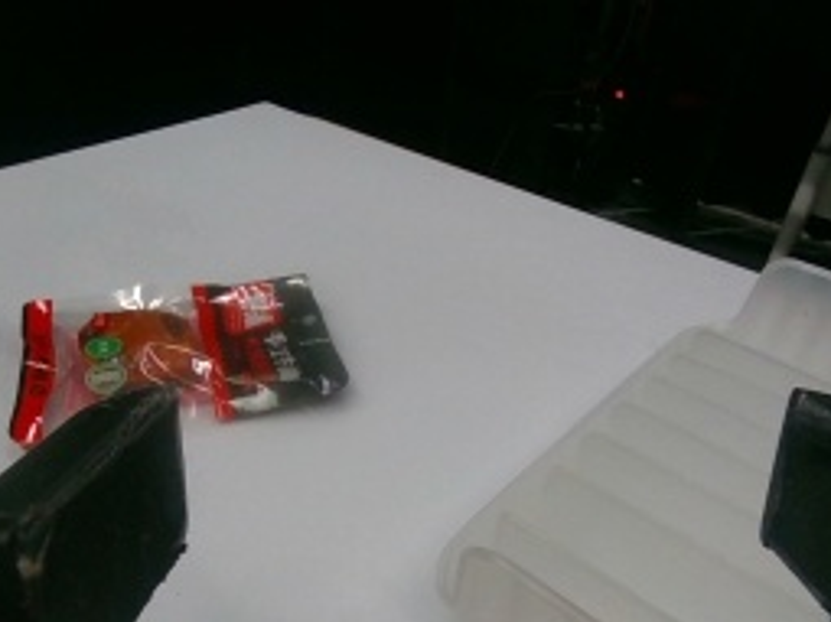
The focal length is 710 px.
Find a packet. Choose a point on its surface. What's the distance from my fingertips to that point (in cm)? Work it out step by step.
Where the fingertips would meet: pixel (458, 431), depth: about 11.2 cm
Packet: pixel (233, 340), depth: about 37.6 cm
Ahead = object depth - fingertip depth = 37.6 - 11.2 = 26.4 cm
Right of the fingertips: about -9.9 cm
Down from the fingertips: about -3.3 cm
Straight-line distance = sqrt(ahead^2 + right^2 + down^2) = sqrt(26.4^2 + (-9.9)^2 + (-3.3)^2) = 28.4 cm
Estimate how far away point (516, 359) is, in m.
0.403
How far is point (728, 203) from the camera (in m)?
2.071
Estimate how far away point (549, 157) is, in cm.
181.5
